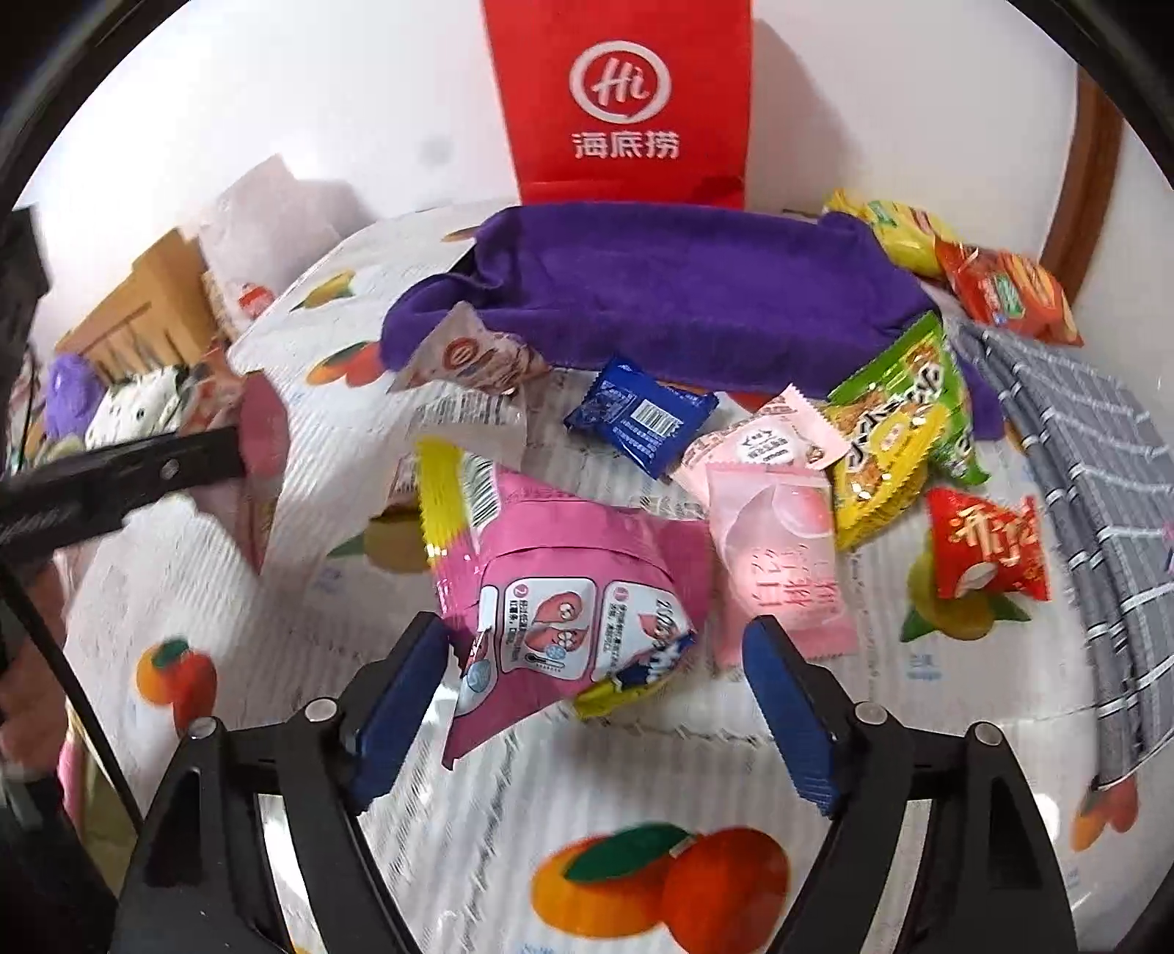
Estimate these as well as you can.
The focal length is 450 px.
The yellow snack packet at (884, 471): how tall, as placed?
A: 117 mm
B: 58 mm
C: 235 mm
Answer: B: 58 mm
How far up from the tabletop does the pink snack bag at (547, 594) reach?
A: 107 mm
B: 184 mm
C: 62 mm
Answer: C: 62 mm
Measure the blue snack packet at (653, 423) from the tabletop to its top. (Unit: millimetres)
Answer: 15 mm
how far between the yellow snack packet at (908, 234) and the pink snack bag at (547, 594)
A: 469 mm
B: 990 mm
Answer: A: 469 mm
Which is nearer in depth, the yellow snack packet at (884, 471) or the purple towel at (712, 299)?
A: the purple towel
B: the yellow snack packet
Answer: B: the yellow snack packet
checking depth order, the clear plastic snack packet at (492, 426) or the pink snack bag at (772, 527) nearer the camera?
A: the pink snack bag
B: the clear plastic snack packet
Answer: A: the pink snack bag
